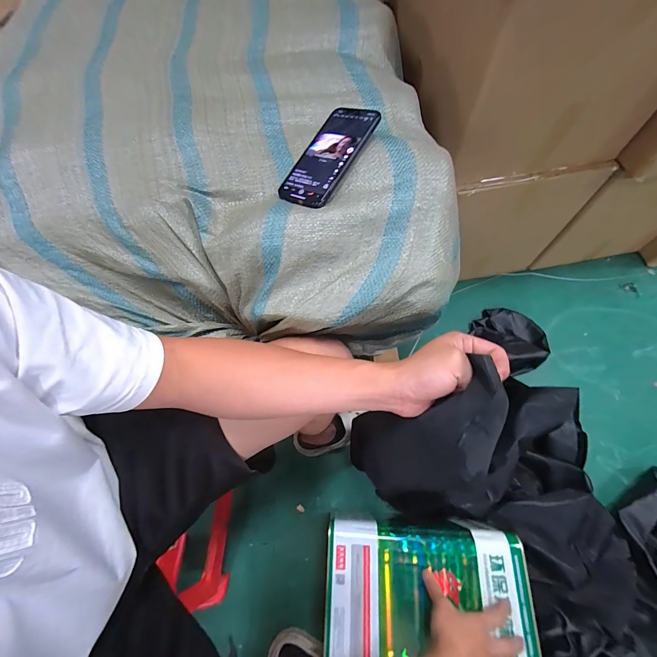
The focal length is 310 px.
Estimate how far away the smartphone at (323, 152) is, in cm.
41.1
